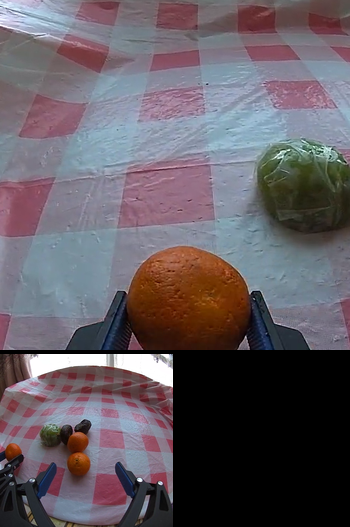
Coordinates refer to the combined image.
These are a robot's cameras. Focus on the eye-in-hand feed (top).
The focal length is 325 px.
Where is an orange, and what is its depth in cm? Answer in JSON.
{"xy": [189, 307], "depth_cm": 9.5}
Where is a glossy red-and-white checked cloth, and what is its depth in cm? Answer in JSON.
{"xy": [168, 125], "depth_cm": 25.0}
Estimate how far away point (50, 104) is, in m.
0.286
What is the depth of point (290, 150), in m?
0.164
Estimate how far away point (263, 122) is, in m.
0.239
